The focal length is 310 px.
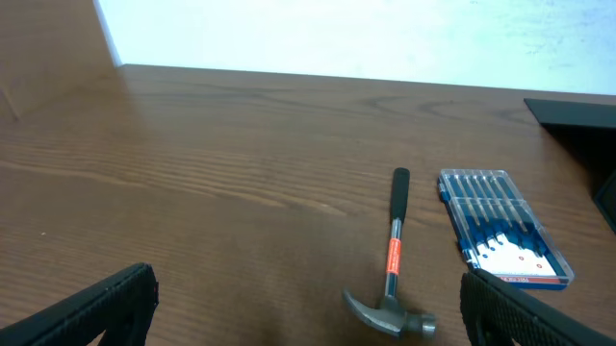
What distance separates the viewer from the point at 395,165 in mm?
368

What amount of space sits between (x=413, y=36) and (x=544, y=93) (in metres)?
0.234

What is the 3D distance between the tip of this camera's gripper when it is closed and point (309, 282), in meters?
0.162

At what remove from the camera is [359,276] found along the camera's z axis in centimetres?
25.2

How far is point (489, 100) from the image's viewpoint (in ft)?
1.630

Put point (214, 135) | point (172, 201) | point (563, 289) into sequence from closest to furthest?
point (563, 289) < point (172, 201) < point (214, 135)

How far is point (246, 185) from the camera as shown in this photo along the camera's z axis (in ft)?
1.134

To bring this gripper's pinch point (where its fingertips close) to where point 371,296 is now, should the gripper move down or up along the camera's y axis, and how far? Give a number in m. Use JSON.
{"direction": "down", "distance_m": 0.060}

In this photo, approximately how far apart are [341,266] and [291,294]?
4.7 cm

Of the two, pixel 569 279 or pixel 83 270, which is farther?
pixel 83 270

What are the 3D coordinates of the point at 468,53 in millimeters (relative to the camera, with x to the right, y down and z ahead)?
(261, -199, 512)

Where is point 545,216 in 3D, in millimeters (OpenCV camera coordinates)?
(227, 42, 299)

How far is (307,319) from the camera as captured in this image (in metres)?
0.224

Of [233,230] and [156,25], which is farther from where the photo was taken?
[156,25]

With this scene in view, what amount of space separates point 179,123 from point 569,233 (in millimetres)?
485

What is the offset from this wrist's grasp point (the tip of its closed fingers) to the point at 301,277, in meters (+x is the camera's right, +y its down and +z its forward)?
(-0.006, 0.050, 0.157)

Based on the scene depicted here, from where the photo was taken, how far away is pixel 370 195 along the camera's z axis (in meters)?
0.328

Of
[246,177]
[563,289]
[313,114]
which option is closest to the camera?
[563,289]

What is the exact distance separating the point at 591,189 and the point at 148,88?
0.664m

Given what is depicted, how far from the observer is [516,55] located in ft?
1.631

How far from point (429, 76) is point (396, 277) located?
0.425 meters

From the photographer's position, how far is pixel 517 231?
0.271 m

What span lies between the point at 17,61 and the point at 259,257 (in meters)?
0.531

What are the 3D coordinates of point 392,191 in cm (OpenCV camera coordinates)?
(8.4, 1.8, 32.2)

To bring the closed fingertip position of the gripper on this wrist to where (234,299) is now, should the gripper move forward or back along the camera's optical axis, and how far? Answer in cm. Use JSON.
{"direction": "forward", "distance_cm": 14.2}

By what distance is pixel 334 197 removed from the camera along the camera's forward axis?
327 millimetres

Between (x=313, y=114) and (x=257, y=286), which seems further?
(x=313, y=114)
